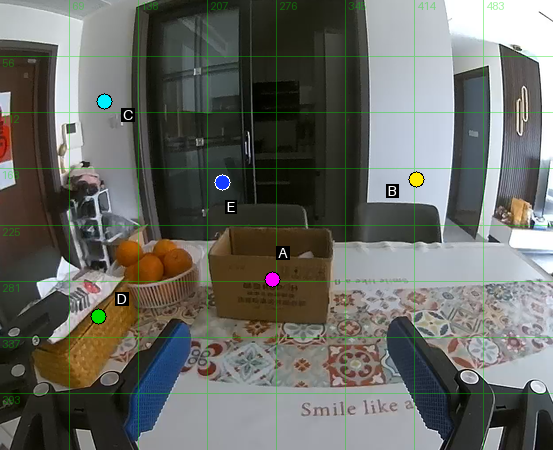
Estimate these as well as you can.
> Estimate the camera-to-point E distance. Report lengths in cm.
around 184.3 centimetres
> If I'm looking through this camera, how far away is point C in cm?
around 160.4 centimetres
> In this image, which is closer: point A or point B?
point A
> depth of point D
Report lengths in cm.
around 41.0 centimetres
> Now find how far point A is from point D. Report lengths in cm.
around 34.2 centimetres
